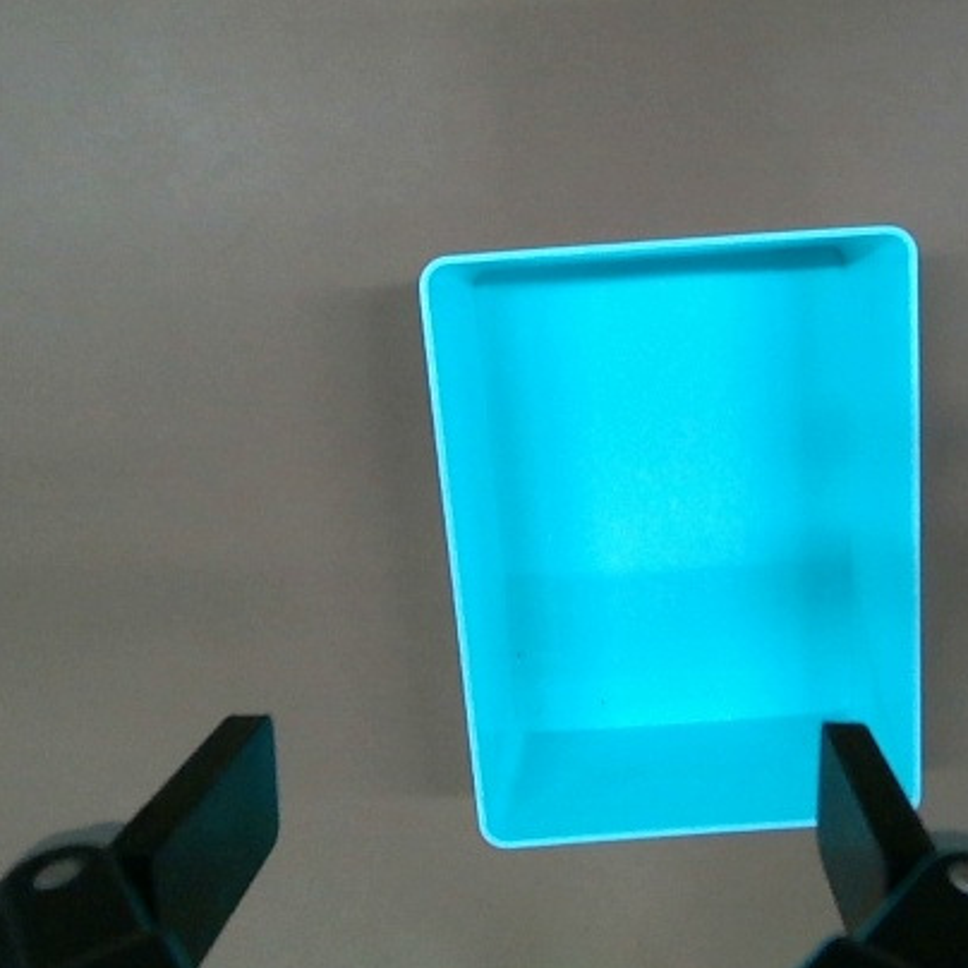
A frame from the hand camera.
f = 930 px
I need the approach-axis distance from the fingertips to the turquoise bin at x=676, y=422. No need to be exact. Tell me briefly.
Close to 385 millimeters.
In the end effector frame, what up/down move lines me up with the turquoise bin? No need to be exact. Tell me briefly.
Approximately 4 millimeters up.
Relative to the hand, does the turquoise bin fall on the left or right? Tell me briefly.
Right, that's it.
